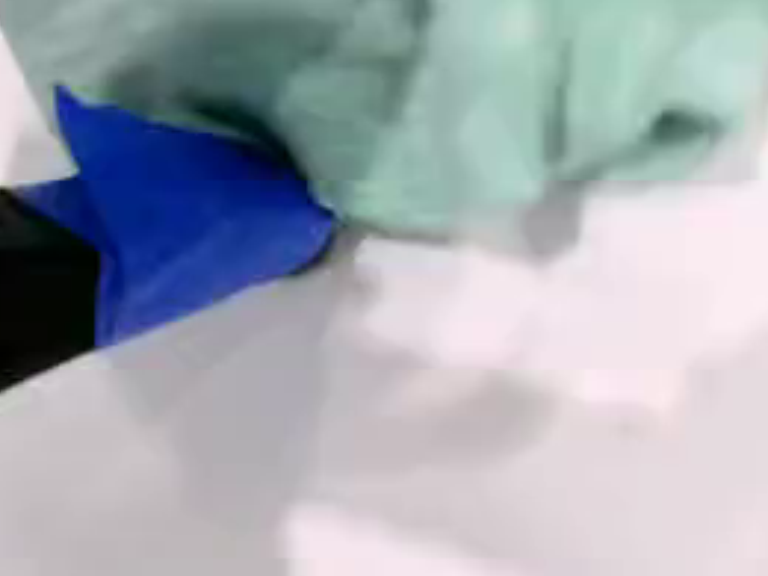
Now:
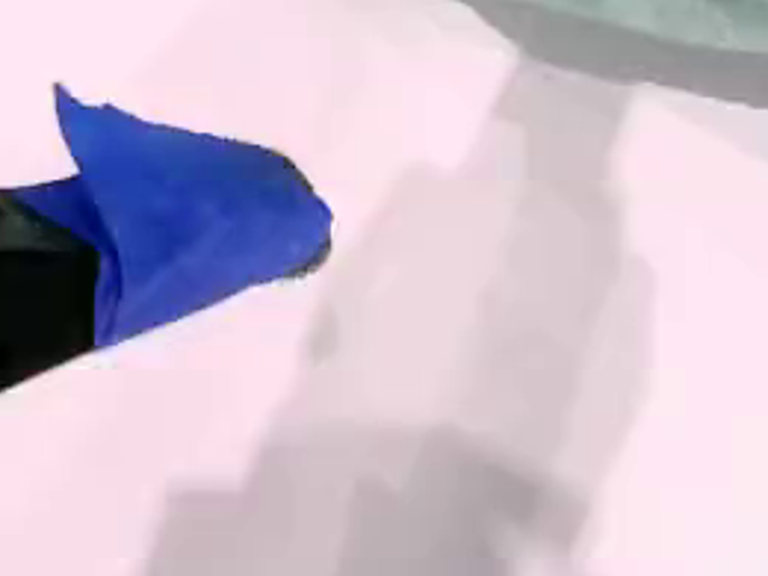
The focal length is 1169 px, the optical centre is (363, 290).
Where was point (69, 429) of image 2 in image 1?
out of view
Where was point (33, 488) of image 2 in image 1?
out of view
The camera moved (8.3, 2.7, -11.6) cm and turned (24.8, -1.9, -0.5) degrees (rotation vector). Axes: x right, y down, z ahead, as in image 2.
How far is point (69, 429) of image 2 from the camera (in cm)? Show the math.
Match in image 1: out of view, so can't triangulate
Depth by eye ≈ 17.1 cm
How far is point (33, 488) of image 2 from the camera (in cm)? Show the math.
Match in image 1: out of view, so can't triangulate
Depth by eye ≈ 17.2 cm
